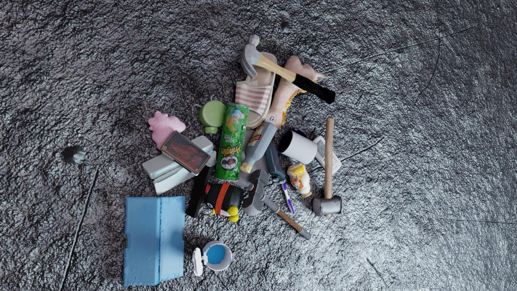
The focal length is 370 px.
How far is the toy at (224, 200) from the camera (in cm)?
106.2
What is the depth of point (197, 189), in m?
1.04
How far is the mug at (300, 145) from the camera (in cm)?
119.8
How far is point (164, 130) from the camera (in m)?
1.00
